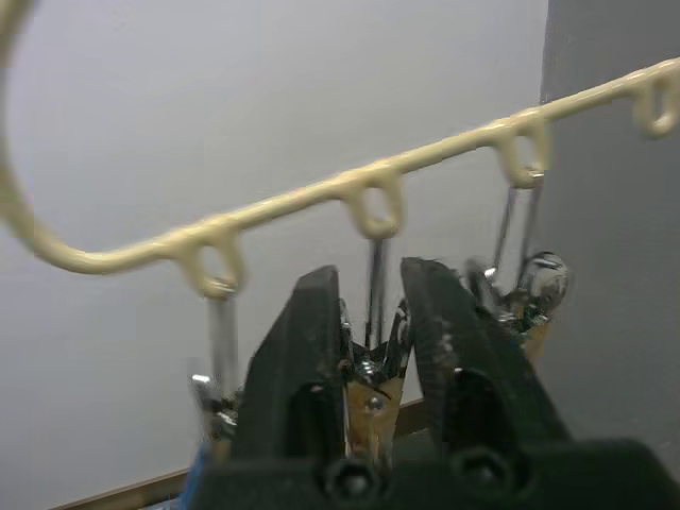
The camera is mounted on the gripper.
**What depth does the camera see the point at x=300, y=207 at?**
Its depth is about 0.120 m.

**Give me the range from the camera to the point at x=38, y=252.**
The point at x=38, y=252 sits about 0.119 m away.

**Distance to the point at x=555, y=267 exceeds distance to the point at x=125, y=259 by how much?**
About 0.090 m further away.

**Find the depth of the point at x=350, y=191.**
The camera is 0.117 m from the point at x=350, y=191.

**The point at x=336, y=323 or the point at x=426, y=155: which one is farther away from the camera?**
Probably the point at x=426, y=155.

**How distant is the point at x=300, y=207 from the point at x=350, y=191?**
It comes to 0.015 m.

**Judging from the image, how far is the point at x=426, y=155 from the point at x=336, y=323?**
They're about 0.078 m apart.

